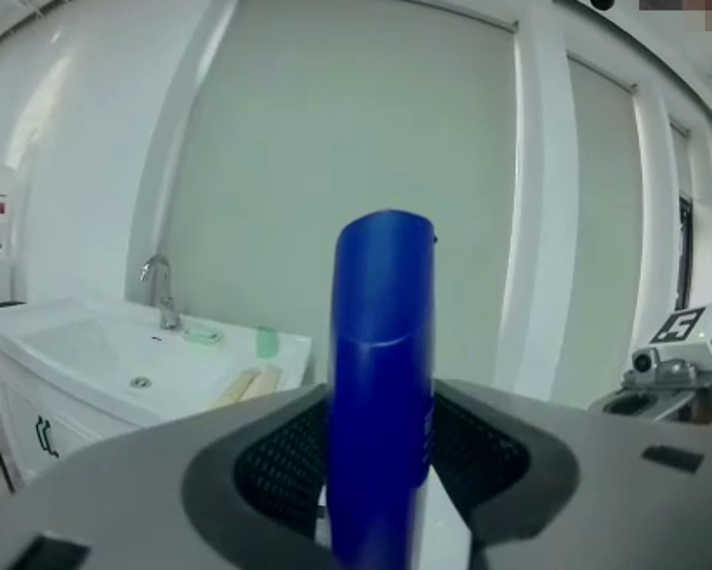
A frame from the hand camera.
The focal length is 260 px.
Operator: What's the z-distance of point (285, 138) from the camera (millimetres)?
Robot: 1019 millimetres.
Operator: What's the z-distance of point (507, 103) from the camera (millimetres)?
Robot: 1011 millimetres.
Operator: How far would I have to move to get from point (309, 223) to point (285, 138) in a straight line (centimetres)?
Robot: 40 centimetres.
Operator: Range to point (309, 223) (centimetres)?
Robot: 105 centimetres.
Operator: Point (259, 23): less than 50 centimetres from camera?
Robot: No.
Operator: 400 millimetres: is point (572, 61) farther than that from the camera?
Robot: Yes.
